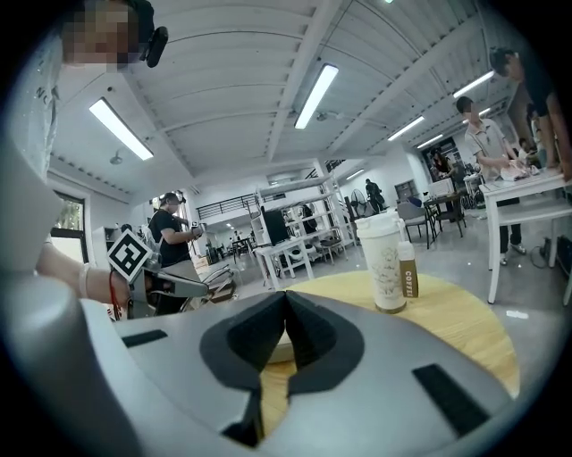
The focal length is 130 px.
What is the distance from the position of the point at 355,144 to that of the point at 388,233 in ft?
15.552

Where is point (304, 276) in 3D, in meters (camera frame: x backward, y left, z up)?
(-2.361, -0.337, -0.904)

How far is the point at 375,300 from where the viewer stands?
0.741 feet

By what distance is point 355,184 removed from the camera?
4.787m

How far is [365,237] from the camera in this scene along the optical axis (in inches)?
8.31

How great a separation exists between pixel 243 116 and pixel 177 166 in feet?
5.698

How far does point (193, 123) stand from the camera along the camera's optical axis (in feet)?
5.007

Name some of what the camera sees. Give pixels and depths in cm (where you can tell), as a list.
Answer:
- case (275, 344)
- cup (385, 260): 18.9 cm

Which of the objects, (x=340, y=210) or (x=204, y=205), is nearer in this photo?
(x=340, y=210)

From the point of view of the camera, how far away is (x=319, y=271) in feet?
7.558

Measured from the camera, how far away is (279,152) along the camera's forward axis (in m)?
3.250

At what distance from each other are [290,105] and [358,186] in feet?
13.537

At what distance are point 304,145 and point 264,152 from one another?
41.96 inches

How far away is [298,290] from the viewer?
1.427 ft

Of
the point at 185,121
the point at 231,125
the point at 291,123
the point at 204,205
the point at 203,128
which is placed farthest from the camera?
the point at 204,205

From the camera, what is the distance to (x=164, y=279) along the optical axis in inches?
7.05

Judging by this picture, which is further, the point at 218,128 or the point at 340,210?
the point at 340,210

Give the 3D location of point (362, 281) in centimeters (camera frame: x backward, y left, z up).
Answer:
(-35.4, -22.7, -16.3)
